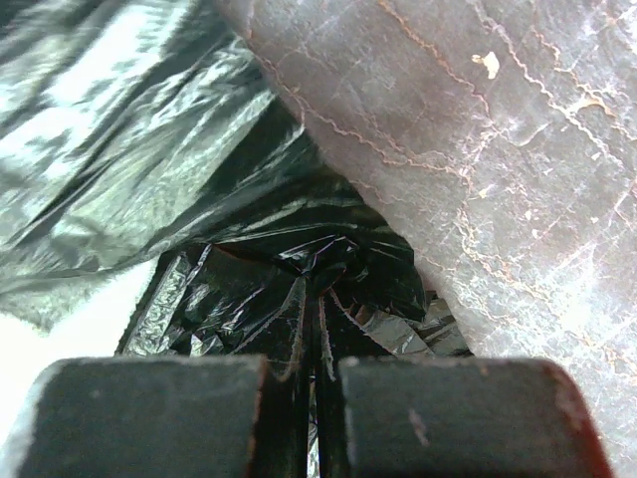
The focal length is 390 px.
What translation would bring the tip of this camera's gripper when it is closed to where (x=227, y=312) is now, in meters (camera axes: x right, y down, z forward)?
(-0.032, 0.010, -0.002)

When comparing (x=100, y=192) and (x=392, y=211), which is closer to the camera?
(x=100, y=192)

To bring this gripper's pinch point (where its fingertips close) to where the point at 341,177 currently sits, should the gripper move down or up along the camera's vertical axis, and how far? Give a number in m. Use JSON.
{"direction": "up", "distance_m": 0.039}

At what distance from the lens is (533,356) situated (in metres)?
0.204

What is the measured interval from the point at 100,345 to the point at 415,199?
0.132m

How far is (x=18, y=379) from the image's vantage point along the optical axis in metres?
0.148

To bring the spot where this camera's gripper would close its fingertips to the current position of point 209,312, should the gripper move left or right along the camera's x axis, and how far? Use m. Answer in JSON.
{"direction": "left", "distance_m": 0.038}

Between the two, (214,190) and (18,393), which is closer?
(214,190)

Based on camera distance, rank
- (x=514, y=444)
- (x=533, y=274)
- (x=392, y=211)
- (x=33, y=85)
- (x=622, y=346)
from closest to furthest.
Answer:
(x=514, y=444) < (x=33, y=85) < (x=392, y=211) < (x=533, y=274) < (x=622, y=346)

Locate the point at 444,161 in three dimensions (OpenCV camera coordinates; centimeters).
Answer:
(4.6, -2.8, 14.1)

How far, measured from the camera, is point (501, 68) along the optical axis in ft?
0.423

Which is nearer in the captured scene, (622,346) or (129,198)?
(129,198)

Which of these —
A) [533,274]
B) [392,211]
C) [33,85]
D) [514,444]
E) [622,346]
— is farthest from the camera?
[622,346]

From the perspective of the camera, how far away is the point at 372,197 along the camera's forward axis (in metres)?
0.142

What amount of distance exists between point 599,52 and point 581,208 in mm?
62

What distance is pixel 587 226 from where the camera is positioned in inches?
6.65

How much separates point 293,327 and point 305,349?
0.013 m

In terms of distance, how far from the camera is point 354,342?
87 mm

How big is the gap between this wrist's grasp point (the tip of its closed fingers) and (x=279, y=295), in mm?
13

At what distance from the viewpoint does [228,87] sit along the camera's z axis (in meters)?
0.116

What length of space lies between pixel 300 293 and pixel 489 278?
93 mm

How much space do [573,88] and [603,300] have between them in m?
0.115

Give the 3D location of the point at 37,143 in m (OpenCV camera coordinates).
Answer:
(-0.083, -0.029, 0.115)

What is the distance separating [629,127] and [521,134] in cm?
4.7

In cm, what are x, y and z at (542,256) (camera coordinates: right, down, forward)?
(10.0, 0.7, 17.2)

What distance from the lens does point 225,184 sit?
125 mm

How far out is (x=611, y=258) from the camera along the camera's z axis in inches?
7.13
